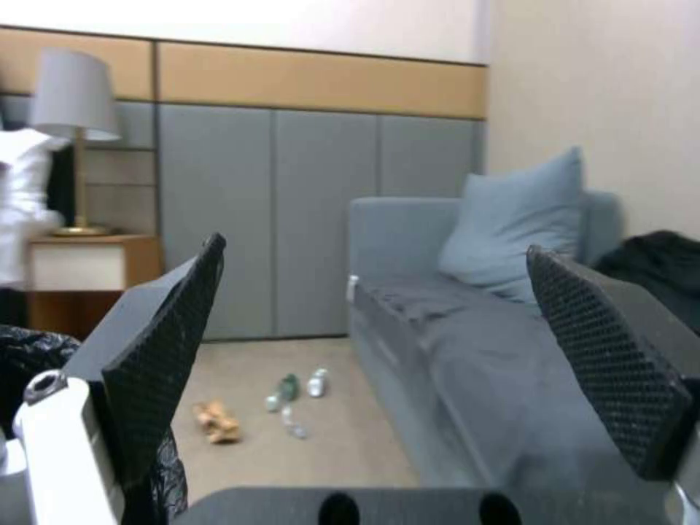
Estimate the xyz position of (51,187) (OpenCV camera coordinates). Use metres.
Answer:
(-1.395, -0.267, 1.623)

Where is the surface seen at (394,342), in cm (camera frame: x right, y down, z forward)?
(12.0, 16.6, 99.7)

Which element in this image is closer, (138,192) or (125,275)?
(125,275)

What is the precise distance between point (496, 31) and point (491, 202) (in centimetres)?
89.7

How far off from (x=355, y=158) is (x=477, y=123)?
0.73m

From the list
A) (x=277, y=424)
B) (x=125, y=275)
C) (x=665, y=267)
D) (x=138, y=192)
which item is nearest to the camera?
(x=665, y=267)

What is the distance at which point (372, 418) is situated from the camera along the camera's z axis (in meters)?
1.17

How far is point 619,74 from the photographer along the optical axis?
1156mm

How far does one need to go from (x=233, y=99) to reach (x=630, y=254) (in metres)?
1.71

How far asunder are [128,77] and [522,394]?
77.01 inches

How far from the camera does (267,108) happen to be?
71.68 inches

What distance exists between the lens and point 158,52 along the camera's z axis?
171.3 cm

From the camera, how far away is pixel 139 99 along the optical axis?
1708mm

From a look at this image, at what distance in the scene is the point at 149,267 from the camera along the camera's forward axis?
162.3 centimetres

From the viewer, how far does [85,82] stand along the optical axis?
4.766ft

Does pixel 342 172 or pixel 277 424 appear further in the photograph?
pixel 342 172

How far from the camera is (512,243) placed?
1214 millimetres

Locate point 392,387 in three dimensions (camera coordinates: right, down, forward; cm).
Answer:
(12.1, 27.6, 105.4)

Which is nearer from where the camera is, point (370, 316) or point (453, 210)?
point (370, 316)

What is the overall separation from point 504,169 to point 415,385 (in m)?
1.28

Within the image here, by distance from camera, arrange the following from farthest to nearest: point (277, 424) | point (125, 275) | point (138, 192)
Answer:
point (138, 192)
point (125, 275)
point (277, 424)

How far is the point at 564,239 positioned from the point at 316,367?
1.03 meters

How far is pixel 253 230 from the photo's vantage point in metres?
1.85
